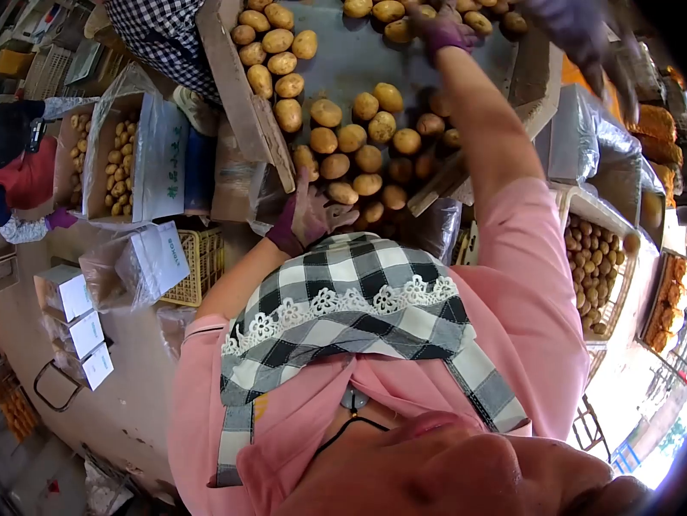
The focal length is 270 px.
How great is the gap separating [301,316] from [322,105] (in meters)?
0.331

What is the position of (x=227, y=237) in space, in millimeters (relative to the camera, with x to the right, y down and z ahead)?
(-629, -115, 1353)

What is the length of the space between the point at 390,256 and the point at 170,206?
0.813 metres

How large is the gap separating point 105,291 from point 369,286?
3.726ft

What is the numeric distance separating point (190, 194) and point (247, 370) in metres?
0.860

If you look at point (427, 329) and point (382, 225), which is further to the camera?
point (382, 225)

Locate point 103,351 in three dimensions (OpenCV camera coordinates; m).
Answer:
(-1.659, 0.667, 1.193)

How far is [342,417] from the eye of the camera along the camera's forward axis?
16.6 cm

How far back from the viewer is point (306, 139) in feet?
1.398

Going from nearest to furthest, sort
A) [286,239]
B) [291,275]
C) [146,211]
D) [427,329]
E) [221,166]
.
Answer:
[427,329]
[291,275]
[286,239]
[146,211]
[221,166]

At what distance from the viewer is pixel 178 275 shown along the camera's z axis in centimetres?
92.0

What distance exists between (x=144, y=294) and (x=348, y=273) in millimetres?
800

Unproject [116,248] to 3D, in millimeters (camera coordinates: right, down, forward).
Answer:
(-794, -36, 684)

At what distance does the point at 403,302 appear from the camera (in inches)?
8.32

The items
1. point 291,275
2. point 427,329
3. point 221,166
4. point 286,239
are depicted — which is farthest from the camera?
point 221,166

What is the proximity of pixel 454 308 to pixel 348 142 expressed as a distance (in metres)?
0.317

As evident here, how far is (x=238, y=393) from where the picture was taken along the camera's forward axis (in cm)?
18.2

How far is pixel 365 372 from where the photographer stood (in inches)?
6.98

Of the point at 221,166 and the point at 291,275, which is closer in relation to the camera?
the point at 291,275

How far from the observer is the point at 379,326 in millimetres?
195

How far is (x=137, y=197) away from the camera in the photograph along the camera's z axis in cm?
55.5

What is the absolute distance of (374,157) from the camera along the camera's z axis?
16.66 inches

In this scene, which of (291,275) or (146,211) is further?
(146,211)
